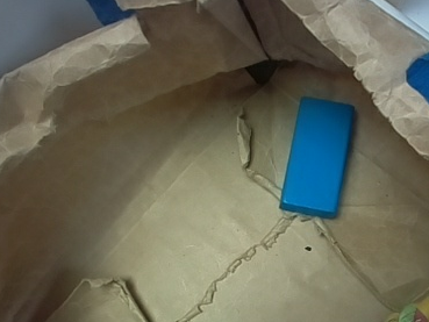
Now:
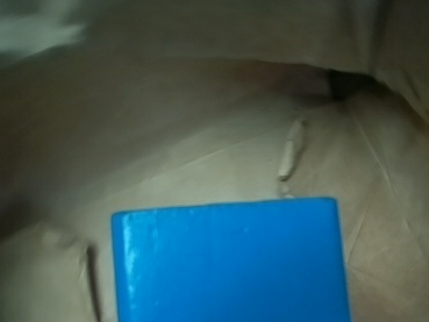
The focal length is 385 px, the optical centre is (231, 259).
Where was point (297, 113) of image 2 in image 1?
[236, 109]
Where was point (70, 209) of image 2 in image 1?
[99, 259]
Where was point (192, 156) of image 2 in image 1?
[172, 178]
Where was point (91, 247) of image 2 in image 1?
[127, 281]
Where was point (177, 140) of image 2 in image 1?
[155, 171]
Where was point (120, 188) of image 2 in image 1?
[129, 227]
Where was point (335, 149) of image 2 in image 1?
[277, 122]
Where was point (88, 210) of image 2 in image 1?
[113, 254]
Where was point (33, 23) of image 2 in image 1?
[22, 132]
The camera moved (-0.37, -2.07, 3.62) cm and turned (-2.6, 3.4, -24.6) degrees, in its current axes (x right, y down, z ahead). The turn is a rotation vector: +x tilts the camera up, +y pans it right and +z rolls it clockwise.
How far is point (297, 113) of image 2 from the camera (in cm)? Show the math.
In image 1: (236, 109)
Lens distortion: small
With the camera's turn undone = (236, 109) rotated by (2.6, -3.4, 24.6) degrees = (280, 101)
Parallax in x = 280 - 297 = -17 px
Pixels from centre = 280 - 231 = 49 px
Depth = (focal length * move right - pixels from centre * move ahead) / parallax = (385 * (-0.37) - 49 * 3.62) / (-17) = (-142.45 - 177.38) / (-17) = -319.83 / (-17) = 18.8 cm
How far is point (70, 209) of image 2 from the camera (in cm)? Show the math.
In image 1: (99, 259)
Lens distortion: small
With the camera's turn undone = (99, 259) rotated by (2.6, -3.4, 24.6) degrees = (89, 181)
Parallax in y = 181 - 209 = -28 px
Pixels from centre = 181 - 259 = -78 px
Depth = (focal length * move down - pixels from centre * move ahead) / parallax = (385 * (-2.07) - (-78) * 3.62) / (-28) = (-796.95 - (-282.36)) / (-28) = -514.59 / (-28) = 18.4 cm
